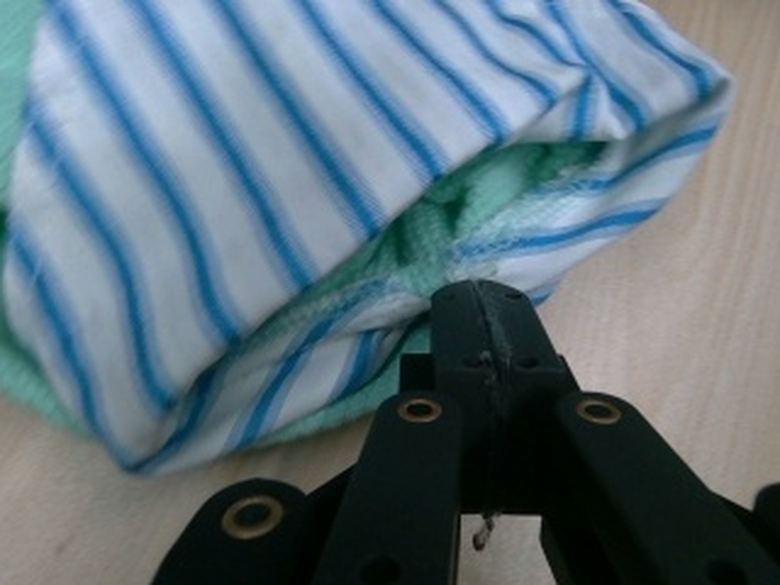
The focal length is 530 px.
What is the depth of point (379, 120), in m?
0.09
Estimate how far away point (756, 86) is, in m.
0.17
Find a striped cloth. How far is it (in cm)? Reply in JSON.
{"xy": [298, 159], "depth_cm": 8.9}
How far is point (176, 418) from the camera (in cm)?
8.6
